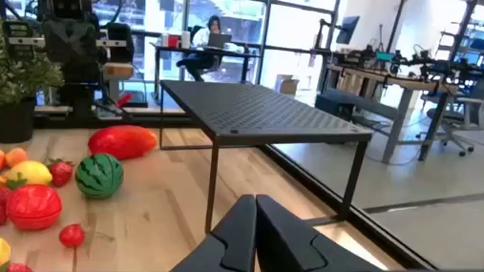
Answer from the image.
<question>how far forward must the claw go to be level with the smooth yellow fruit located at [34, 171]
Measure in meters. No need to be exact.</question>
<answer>0.28 meters</answer>
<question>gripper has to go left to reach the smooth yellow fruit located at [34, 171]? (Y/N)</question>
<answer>Y</answer>
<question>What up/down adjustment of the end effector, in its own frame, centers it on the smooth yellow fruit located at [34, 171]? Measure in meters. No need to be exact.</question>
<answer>down by 0.10 meters</answer>
